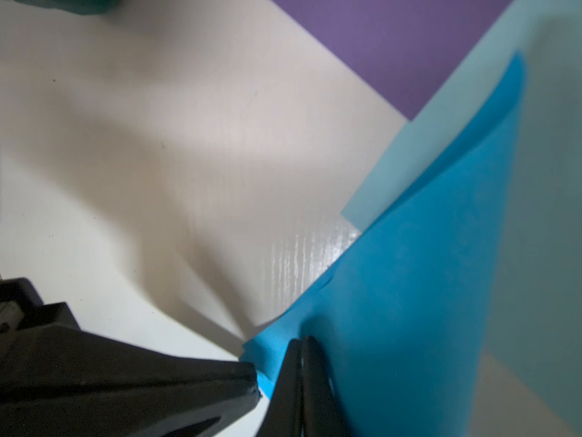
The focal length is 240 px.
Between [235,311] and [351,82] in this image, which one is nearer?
[351,82]

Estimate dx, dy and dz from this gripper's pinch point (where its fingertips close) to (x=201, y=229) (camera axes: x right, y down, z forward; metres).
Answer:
(-0.042, -0.045, 0.013)

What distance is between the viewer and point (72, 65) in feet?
0.44

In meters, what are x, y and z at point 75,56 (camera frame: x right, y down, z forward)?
(-0.114, -0.080, 0.131)

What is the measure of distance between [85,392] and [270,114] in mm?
98

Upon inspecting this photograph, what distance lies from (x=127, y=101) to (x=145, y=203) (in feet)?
0.15

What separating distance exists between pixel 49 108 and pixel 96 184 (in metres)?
0.06

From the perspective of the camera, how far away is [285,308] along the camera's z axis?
0.10m

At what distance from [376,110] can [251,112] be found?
4.0 cm

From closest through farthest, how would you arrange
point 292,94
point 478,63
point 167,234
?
point 478,63 < point 292,94 < point 167,234

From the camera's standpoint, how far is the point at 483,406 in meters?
0.07

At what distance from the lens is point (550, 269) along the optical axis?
0.05 metres

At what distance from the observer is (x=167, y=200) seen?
115mm

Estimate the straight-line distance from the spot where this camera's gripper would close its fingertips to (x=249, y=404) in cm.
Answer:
3.0

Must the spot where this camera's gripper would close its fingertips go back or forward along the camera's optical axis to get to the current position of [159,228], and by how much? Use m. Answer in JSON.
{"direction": "forward", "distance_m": 0.029}

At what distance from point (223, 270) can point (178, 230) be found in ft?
0.10

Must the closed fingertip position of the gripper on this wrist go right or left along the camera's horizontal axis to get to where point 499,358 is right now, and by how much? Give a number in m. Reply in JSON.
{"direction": "right", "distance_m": 0.050}

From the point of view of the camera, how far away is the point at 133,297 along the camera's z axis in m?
0.16

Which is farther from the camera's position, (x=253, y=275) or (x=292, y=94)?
(x=253, y=275)

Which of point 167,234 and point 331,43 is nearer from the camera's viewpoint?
point 331,43

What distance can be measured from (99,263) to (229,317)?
117 mm

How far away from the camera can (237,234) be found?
9.9 cm

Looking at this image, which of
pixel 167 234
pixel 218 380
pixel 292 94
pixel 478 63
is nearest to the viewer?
pixel 478 63

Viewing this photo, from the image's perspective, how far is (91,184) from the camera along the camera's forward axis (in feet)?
0.51

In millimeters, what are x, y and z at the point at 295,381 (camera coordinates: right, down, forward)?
(1, 45, 73)

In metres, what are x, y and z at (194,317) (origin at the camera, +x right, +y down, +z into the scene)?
(-0.050, 0.048, 0.130)

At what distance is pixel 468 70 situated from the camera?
0.165 feet
